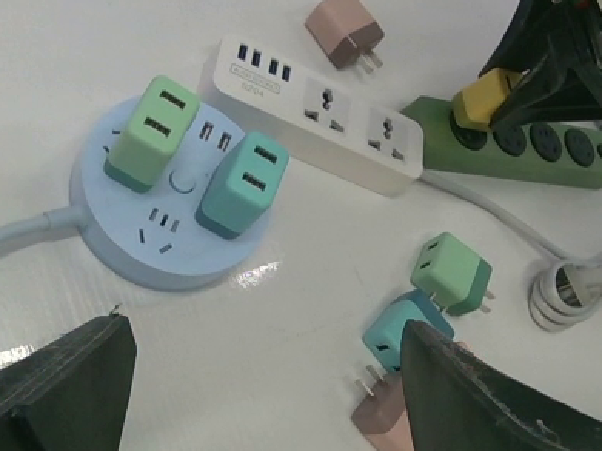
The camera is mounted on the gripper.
Question: Would moving the round blue socket hub rightward in the camera view bring it horizontally closer to the white power strip at pixel (328, 128)? Return JSON.
Answer: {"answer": "yes"}

Question: In image terms, which way, right or left, should the gripper shift to go from the round blue socket hub over to the green power strip at pixel (547, 154)? Return JSON.
Answer: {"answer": "right"}

Question: Measuring in pixels up from the bottom edge of the photo, is the green power strip at pixel (547, 154) at a lesser height than the round blue socket hub? Return JSON.
Answer: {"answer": "no"}

Question: If a waterline drawn on the image rose steadily from its bottom edge, which of the round blue socket hub or the white power strip at pixel (328, 128) would it reach last? Return JSON.
Answer: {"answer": "the white power strip"}

Question: If a hook dragged the green power strip at pixel (547, 154) horizontally until it reached the nearer side edge of the picture, would it move right or left? Return JSON.
Answer: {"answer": "right"}

Question: Were both items moved onto the same ray from the camera without changing their distances, which would be the occluded one, the round blue socket hub or the green power strip at pixel (547, 154)? Return JSON.
Answer: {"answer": "the green power strip"}

